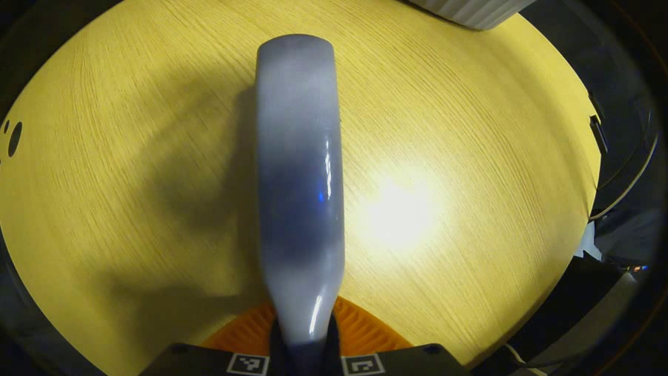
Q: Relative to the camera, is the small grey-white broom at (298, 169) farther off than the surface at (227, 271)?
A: no
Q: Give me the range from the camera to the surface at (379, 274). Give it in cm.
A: 15.3cm
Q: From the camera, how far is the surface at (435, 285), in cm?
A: 16.1cm
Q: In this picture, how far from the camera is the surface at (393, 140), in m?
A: 0.155m
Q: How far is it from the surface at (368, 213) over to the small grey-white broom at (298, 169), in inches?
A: 3.1in
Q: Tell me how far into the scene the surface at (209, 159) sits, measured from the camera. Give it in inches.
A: 5.3in
